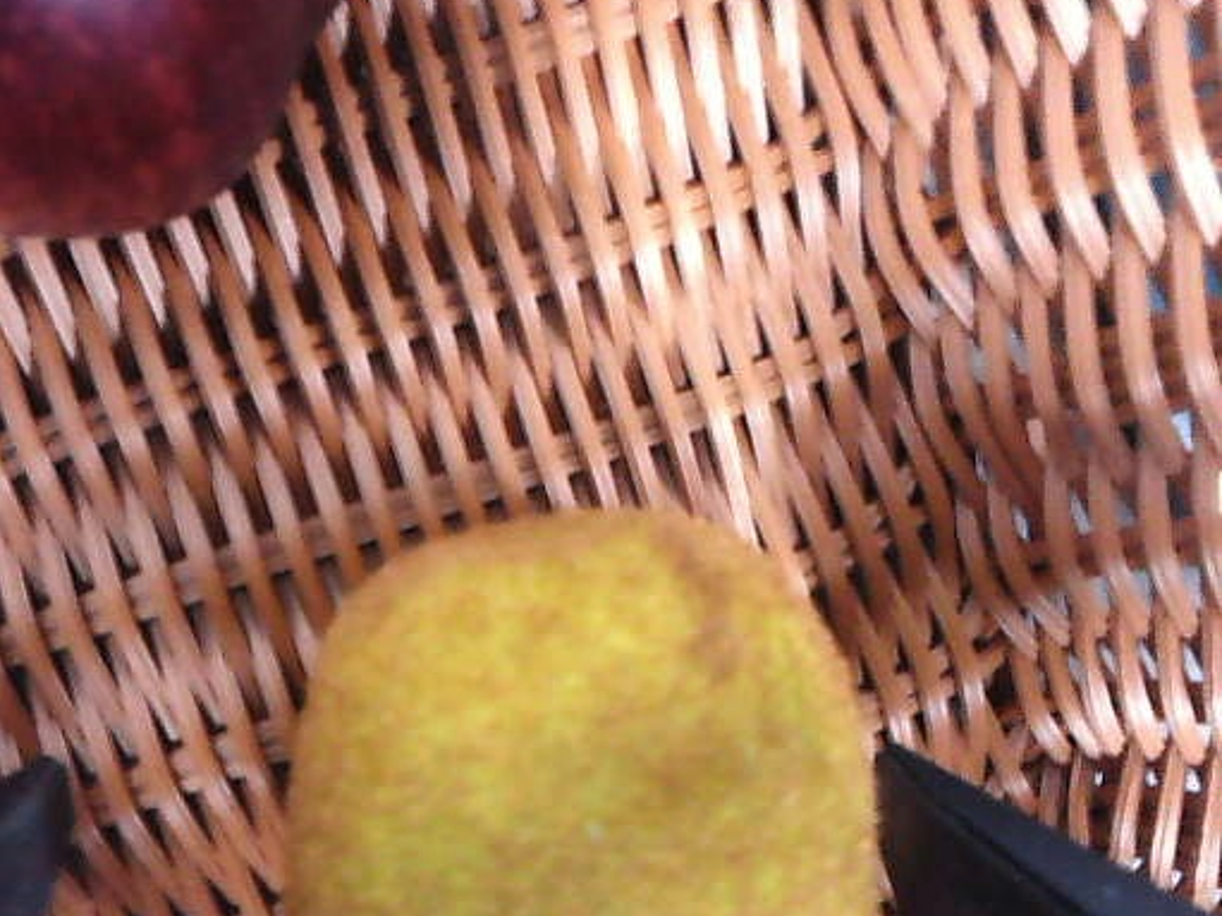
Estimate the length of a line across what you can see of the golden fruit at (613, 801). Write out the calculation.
Physical span ≈ 5.3 cm
Edges: (290, 801), (874, 801)
Span in the image = 874 - 290 = 584 px
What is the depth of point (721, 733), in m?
0.090
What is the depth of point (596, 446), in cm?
13.5
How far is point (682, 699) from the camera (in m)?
0.090
